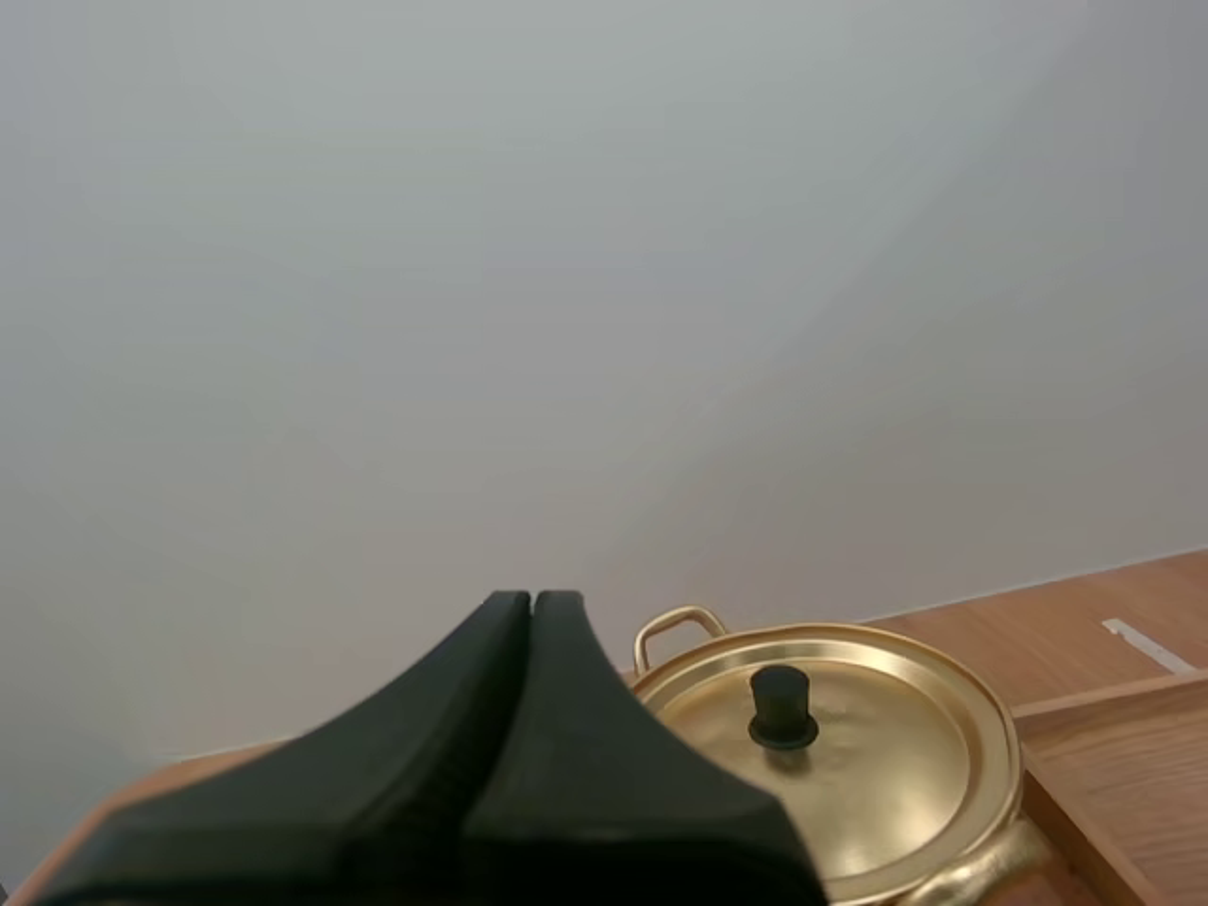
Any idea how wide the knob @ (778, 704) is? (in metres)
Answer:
~0.021 m.
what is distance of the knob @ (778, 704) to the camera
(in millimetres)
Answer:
~284 mm.
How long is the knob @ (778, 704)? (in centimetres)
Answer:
~3.2 cm.
